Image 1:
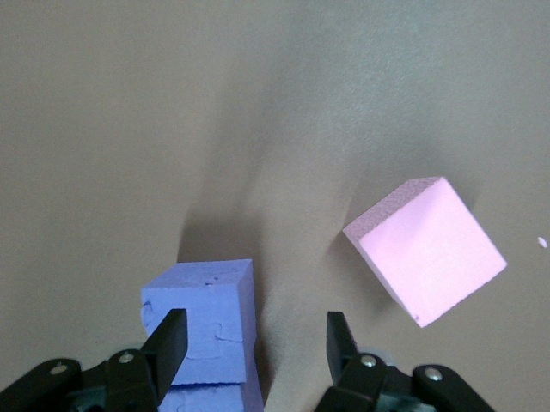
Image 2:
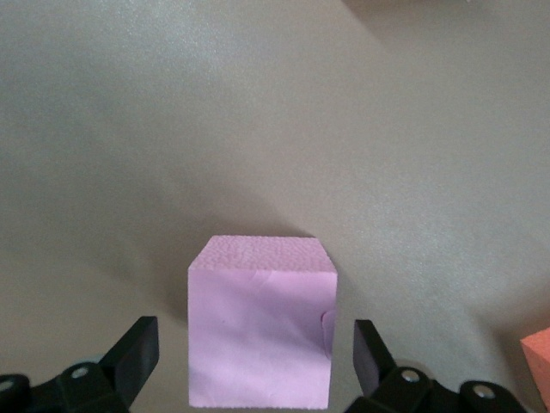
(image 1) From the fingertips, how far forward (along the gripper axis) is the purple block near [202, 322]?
Roughly 32 mm ahead of the tips.

